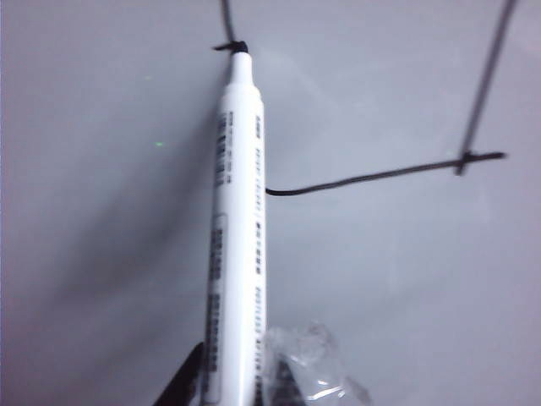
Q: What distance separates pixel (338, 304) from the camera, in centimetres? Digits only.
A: 18.5
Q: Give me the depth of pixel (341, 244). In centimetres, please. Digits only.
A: 16.8
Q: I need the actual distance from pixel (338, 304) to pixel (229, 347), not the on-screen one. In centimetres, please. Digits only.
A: 11.0
